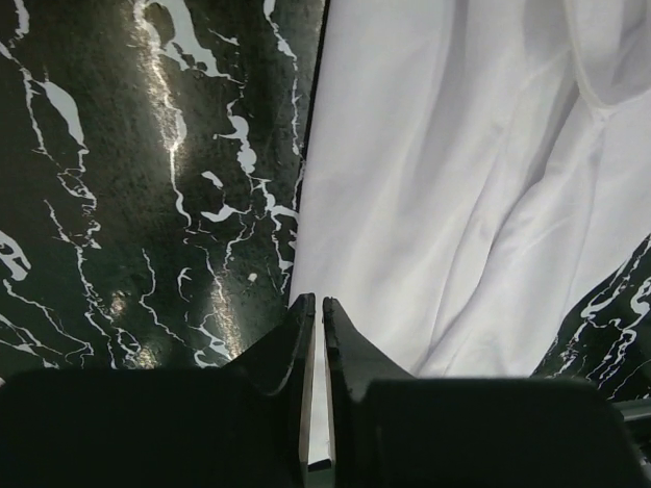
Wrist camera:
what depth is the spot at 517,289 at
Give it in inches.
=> about 10.7 in
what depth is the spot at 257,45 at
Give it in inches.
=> about 6.3 in
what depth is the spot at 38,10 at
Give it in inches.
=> about 5.6 in
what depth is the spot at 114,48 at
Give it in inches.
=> about 6.0 in
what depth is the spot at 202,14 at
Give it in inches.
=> about 5.9 in
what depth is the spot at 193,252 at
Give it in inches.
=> about 8.7 in
